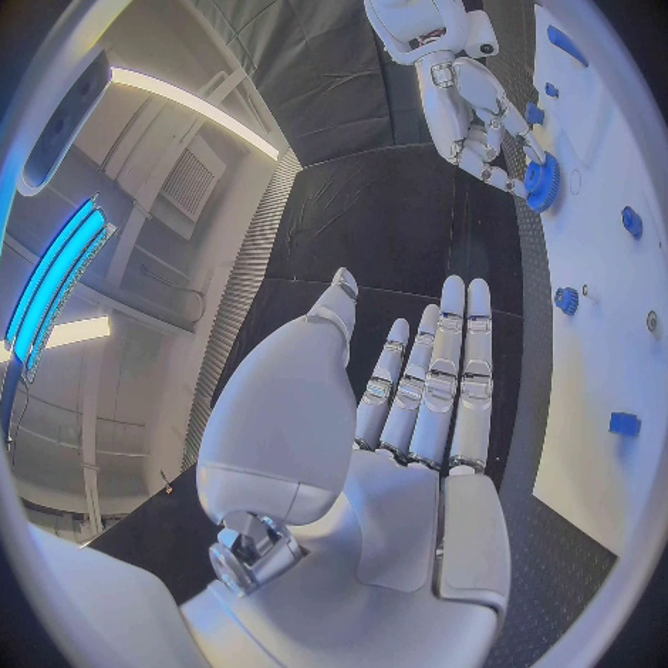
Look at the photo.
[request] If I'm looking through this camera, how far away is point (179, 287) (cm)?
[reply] Point (179, 287) sits about 136 centimeters away.
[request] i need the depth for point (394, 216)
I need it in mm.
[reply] The camera is 717 millimeters from point (394, 216).
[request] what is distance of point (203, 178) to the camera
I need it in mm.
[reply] 1416 millimeters, roughly.
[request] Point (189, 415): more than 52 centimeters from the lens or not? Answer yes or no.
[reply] Yes.
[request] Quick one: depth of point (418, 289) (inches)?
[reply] It's about 25 inches away.
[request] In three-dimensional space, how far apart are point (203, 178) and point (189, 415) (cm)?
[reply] The distance is about 176 centimeters.
